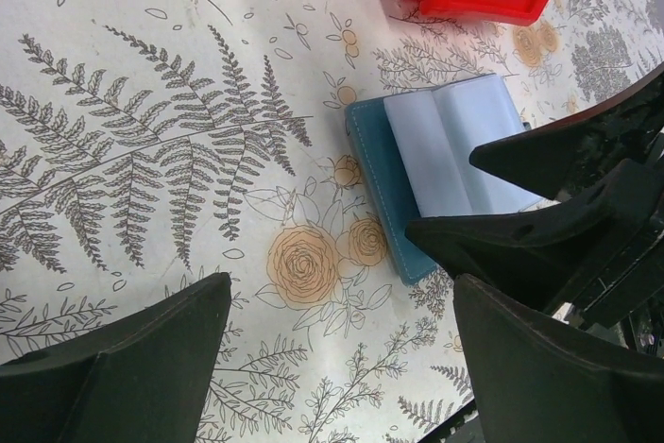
The along-axis distance from the fingertips to the card holder at 419,161 works out to ten centimetres.
With the gripper as reference, the card holder at 419,161 sits to the right.
